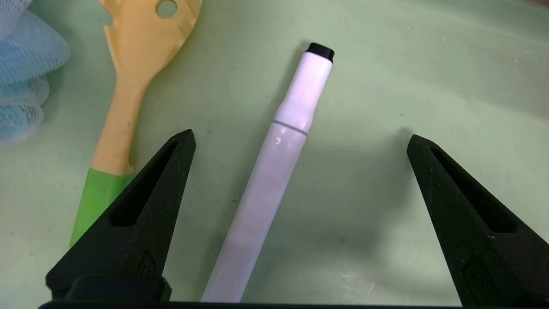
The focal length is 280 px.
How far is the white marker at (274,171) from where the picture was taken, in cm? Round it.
12 centimetres
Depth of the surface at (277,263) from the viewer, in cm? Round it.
13 centimetres
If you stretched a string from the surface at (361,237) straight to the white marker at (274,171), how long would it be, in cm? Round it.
5 centimetres
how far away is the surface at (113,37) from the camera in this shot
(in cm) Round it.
11 centimetres
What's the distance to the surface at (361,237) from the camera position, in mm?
127 millimetres
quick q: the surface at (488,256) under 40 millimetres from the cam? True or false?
false
